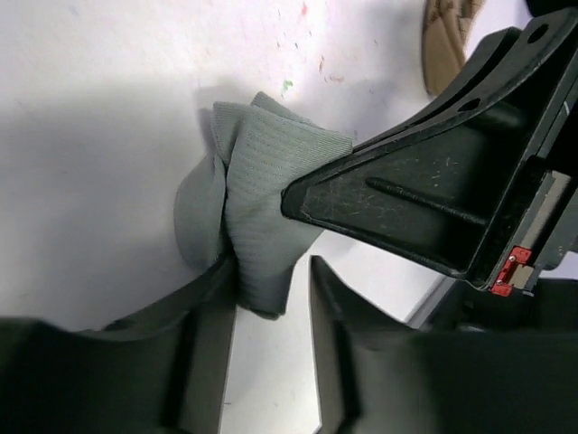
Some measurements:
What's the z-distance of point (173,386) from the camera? Around 6.8 centimeters
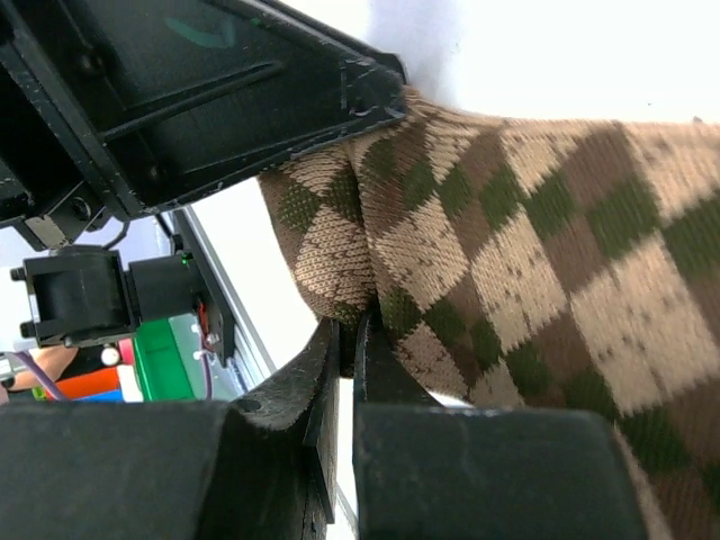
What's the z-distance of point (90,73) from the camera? Around 11.0 centimeters
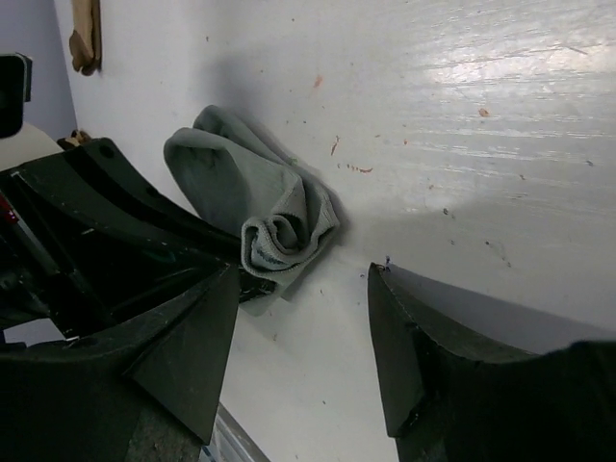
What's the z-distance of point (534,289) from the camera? Around 10.4 centimeters
